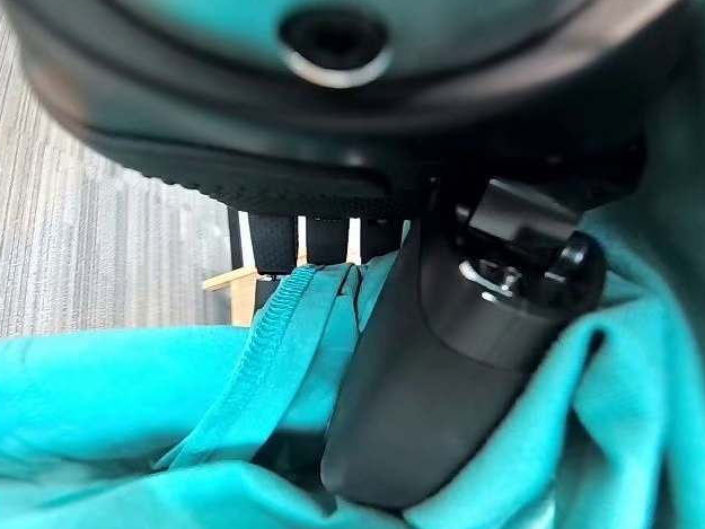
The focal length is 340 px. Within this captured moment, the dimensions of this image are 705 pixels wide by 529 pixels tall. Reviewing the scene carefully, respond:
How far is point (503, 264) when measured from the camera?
0.060 meters

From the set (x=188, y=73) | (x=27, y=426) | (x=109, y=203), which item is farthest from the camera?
(x=109, y=203)

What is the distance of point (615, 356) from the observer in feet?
0.181

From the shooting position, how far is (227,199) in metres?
0.082

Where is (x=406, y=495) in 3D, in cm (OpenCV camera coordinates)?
(1.3, 5.5, 7.8)

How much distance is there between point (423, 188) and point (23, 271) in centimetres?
79.9

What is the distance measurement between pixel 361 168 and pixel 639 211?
0.052 meters

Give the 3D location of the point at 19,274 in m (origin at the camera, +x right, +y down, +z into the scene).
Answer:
(-0.571, 0.018, 0.606)

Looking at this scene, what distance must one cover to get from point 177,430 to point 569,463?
9.2cm

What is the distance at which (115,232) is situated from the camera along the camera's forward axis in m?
0.779

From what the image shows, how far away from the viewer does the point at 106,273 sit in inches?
28.91

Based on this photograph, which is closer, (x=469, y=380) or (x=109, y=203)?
(x=469, y=380)

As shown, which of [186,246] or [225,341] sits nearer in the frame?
[225,341]

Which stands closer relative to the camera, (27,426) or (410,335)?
(410,335)

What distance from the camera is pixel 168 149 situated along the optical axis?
0.207 feet

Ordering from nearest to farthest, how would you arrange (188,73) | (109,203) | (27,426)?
(188,73) → (27,426) → (109,203)

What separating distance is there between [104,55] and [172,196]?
1.006 metres

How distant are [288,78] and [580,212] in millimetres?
51

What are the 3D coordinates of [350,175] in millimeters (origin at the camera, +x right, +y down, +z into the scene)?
(0, -17, 66)

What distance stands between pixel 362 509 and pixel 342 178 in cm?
7.7

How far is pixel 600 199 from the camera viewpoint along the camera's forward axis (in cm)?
5.9

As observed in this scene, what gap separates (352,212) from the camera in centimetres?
8.2

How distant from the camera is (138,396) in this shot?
0.089 m
